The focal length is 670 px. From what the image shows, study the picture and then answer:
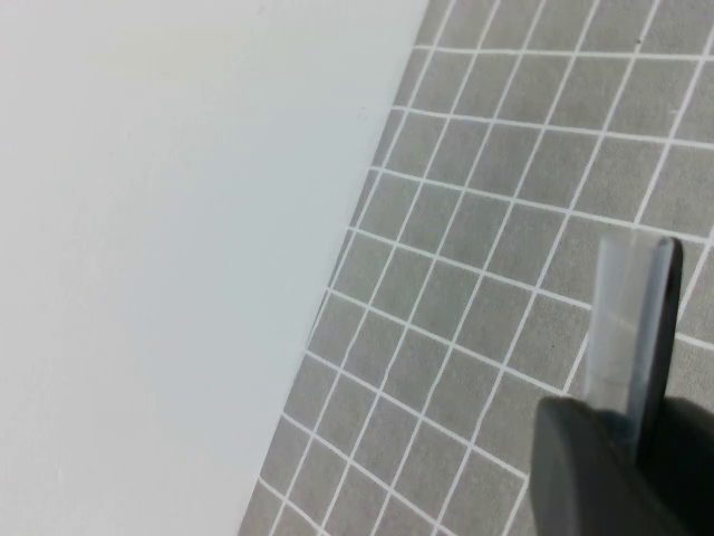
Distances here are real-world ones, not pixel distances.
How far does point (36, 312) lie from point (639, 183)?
0.397 m

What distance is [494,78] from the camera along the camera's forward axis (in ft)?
1.893

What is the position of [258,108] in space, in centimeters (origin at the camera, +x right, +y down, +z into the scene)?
(-6.7, -11.9, 47.6)

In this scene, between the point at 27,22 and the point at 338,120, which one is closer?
the point at 27,22

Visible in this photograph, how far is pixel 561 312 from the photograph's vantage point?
0.454 meters

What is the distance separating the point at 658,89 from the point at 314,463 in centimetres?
38.6

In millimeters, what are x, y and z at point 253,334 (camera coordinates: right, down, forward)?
(-77, 45, 524)

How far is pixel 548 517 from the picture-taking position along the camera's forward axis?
0.101 m

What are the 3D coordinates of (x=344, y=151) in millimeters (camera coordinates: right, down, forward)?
(-7, -103, 548)

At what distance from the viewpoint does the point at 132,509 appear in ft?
1.576

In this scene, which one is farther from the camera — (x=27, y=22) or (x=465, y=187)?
(x=465, y=187)

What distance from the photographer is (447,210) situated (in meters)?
0.559

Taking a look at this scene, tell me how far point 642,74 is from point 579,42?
0.202ft

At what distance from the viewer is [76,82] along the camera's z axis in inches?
15.24

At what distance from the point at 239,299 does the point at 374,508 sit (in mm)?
183

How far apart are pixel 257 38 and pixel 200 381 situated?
24.6cm

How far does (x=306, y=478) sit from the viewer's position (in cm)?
55.4

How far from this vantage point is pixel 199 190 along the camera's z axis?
0.457m

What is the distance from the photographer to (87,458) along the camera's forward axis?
447mm

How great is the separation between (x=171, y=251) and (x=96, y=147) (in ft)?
0.276
